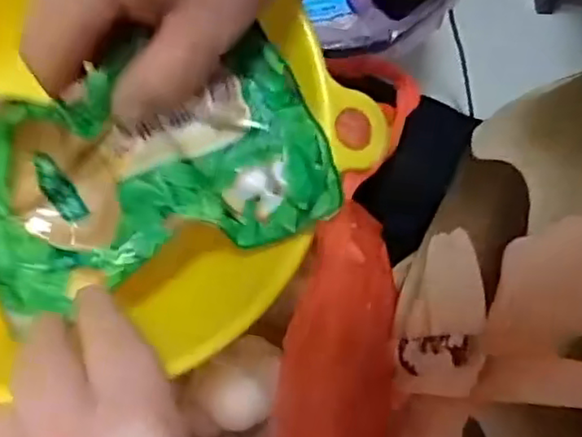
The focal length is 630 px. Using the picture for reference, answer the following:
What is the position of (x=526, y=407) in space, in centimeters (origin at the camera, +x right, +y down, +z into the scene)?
(8.5, 6.8, 23.2)

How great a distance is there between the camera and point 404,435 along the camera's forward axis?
29.4 centimetres

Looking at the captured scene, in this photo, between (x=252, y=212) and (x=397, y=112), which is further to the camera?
(x=397, y=112)

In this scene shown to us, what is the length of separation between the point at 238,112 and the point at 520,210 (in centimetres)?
11.8

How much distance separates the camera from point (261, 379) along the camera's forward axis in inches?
12.60

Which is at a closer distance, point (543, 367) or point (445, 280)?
point (543, 367)

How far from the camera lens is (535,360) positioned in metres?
0.234

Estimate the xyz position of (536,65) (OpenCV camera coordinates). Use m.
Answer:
(0.343, -0.213, 0.907)

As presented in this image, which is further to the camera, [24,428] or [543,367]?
[543,367]

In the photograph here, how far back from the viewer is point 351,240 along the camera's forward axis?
12.61 inches

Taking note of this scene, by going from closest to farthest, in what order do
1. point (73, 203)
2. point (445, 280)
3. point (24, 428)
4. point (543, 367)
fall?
1. point (24, 428)
2. point (543, 367)
3. point (73, 203)
4. point (445, 280)

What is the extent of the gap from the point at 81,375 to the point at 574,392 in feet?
0.530

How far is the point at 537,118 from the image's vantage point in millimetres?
257

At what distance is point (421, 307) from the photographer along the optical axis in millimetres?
302

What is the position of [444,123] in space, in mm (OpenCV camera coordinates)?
(109, -68, 461)

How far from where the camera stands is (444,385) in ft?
0.901

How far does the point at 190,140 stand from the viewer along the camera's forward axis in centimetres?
26.0

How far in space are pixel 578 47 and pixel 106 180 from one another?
0.812m

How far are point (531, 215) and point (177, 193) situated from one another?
143mm

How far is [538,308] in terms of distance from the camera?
0.239 metres

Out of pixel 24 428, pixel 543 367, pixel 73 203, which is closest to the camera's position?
pixel 24 428
